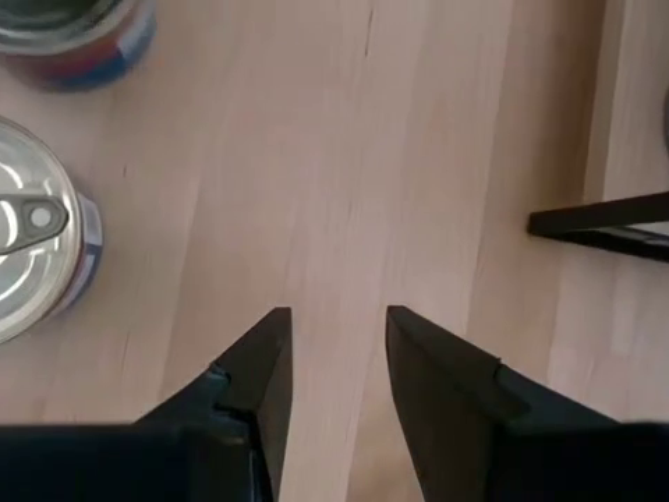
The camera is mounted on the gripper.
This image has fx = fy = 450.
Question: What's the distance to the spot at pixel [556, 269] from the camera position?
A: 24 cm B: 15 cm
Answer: A

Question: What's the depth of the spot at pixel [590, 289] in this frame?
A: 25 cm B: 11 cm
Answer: A

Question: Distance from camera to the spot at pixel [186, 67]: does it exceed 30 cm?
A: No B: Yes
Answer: A

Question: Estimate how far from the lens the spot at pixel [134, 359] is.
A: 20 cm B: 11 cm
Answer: A

